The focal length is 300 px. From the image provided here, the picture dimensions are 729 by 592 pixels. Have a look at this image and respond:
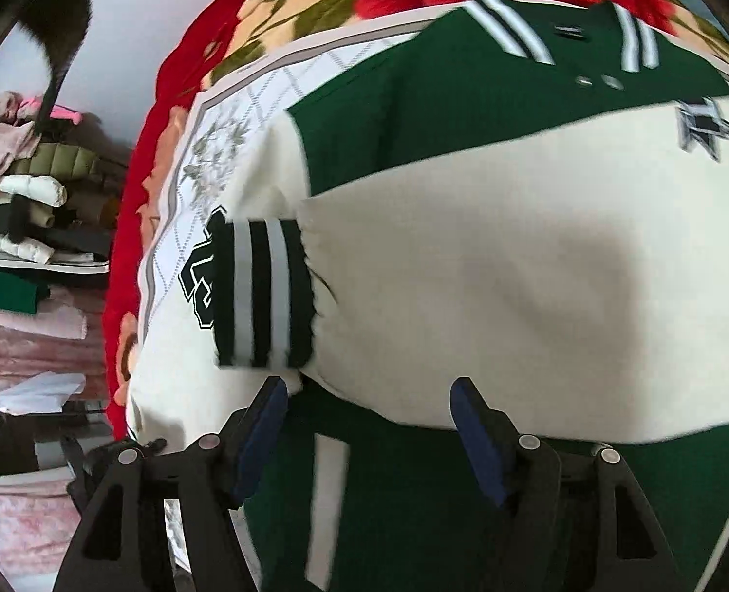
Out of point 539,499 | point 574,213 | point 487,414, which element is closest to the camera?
point 539,499

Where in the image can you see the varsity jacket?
[419,509]

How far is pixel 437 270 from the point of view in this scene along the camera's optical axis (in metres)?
0.146

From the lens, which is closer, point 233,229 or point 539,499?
point 539,499

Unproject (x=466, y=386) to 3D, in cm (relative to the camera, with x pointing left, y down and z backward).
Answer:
(-3.5, 3.1, -9.5)

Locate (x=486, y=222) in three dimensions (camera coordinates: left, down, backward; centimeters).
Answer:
(-5.9, -3.6, -13.4)

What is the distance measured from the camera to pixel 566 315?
11.4cm

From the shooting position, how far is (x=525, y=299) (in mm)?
124

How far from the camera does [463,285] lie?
0.459ft

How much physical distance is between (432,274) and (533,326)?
57 millimetres

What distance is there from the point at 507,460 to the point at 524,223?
0.352 ft

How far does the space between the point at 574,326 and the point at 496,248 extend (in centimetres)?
5.3

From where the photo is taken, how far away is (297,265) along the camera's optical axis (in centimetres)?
16.9

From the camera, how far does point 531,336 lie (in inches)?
4.83

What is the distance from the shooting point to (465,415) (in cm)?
8.9

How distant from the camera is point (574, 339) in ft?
0.366

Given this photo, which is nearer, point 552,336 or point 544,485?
point 544,485

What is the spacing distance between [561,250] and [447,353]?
76 mm
